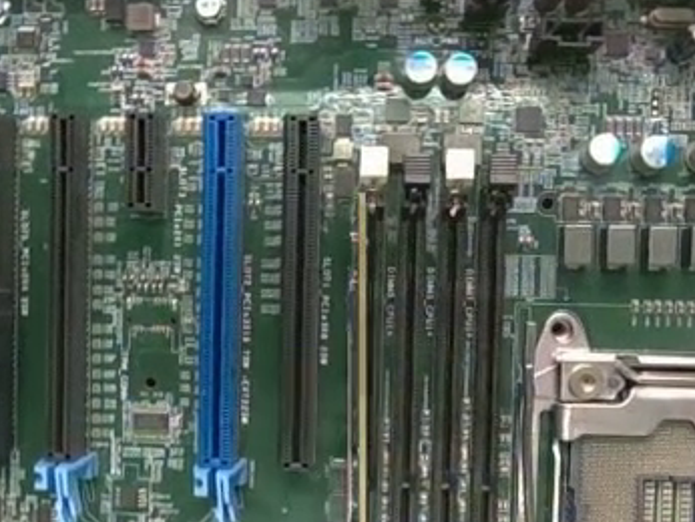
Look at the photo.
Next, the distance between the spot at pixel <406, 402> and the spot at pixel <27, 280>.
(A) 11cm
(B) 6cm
A
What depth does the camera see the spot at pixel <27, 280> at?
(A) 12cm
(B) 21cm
B
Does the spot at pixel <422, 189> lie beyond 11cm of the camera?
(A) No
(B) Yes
B
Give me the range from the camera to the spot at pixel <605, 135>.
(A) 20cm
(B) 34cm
A
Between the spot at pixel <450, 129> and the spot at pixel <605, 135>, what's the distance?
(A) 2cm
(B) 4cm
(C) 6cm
B
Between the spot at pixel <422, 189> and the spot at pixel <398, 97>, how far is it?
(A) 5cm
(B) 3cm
B
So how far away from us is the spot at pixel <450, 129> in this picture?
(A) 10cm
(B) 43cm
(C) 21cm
C
